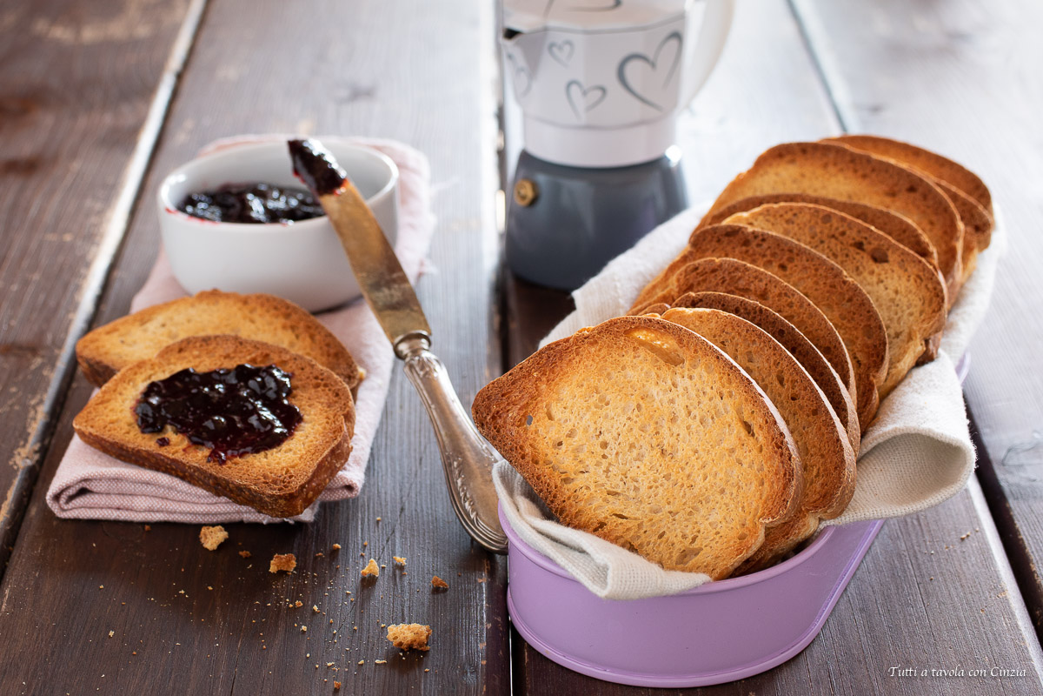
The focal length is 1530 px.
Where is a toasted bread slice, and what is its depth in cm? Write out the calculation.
Position in the image: (647, 441)
Endpoints: (500, 378), (793, 507)
Apparent size = sqrt((793 - 500)**2 + (507 - 378)**2) = 320 px
True size ~ 10.5 cm
Depth = focal length * true size / apparent size = 1530 * 10.5 / 320 = 50.2 cm
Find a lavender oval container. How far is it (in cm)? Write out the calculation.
Position in the image: (683, 618)
Endpoints: (525, 634), (846, 585)
Apparent size = sqrt((846 - 525)**2 + (634 - 585)**2) = 325 px
True size ~ 10.5 cm
Depth = focal length * true size / apparent size = 1530 * 10.5 / 325 = 49.4 cm
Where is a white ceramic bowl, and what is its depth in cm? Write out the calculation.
Position in the image: (271, 245)
Endpoints: (162, 235), (396, 216)
Apparent size = sqrt((396 - 162)**2 + (235 - 216)**2) = 235 px
True size ~ 10.4 cm
Depth = focal length * true size / apparent size = 1530 * 10.4 / 235 = 67.7 cm
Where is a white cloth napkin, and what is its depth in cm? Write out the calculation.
Position in the image: (886, 456)
Endpoints: (497, 485), (960, 389)
Apparent size = sqrt((960 - 497)**2 + (485 - 389)**2) = 473 px
True size ~ 16.0 cm
Depth = focal length * true size / apparent size = 1530 * 16.0 / 473 = 51.8 cm
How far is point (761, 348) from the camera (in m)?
0.506
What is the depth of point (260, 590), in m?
0.540
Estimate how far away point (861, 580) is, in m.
0.545
